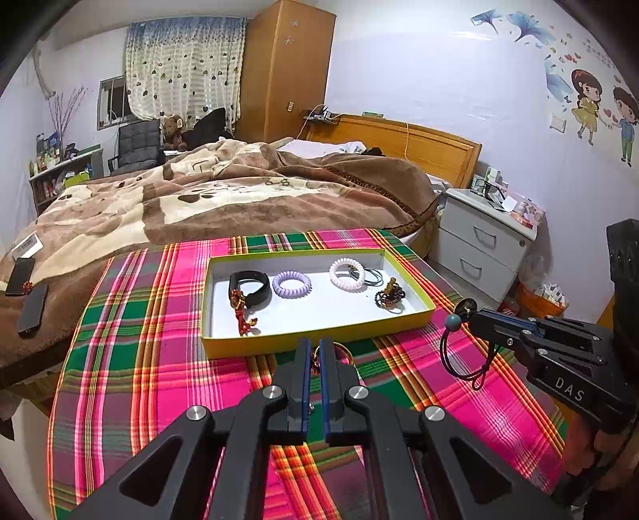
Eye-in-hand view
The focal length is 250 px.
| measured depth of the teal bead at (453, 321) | 16.2 centimeters. |
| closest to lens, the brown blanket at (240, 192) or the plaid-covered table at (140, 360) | The plaid-covered table. |
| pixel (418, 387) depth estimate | 23.0 centimeters. |
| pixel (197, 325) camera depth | 26.6 centimeters. |
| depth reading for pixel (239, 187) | 88.0 centimeters. |
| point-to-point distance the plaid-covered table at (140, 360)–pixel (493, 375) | 42.8 centimeters. |
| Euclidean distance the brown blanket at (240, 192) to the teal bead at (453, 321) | 82.6 centimeters. |
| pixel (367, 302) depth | 33.7 centimeters. |
